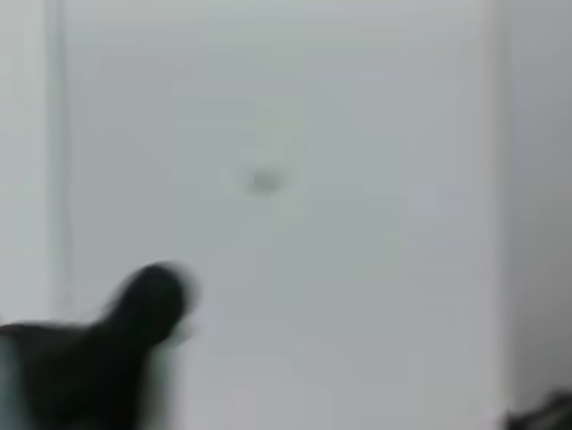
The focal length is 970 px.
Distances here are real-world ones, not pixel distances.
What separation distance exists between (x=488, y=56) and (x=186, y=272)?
0.332 m

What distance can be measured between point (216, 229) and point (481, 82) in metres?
0.269

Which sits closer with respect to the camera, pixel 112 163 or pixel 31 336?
pixel 31 336

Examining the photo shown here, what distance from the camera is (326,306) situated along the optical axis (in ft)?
2.943

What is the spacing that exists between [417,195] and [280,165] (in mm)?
125

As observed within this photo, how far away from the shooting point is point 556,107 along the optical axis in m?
0.875

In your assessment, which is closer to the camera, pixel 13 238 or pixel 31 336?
pixel 31 336

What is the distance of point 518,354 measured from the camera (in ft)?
2.930

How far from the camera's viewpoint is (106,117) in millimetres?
897

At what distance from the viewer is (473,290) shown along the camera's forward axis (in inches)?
35.04

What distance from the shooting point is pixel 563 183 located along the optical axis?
880 mm

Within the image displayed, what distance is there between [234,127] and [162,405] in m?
0.528

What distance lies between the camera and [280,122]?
886mm

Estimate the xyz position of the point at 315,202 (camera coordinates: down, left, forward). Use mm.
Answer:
(-12, -27, 891)

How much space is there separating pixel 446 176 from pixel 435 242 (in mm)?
59

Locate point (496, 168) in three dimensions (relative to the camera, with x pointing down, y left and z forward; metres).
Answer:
(-0.042, -0.184, 0.881)

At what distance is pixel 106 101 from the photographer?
89.6 cm

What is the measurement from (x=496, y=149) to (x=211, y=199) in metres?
0.256

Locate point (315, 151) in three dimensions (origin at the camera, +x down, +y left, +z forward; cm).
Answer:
(-5.8, -2.7, 88.7)

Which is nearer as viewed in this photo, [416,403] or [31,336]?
[31,336]

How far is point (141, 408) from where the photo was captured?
37.6 centimetres
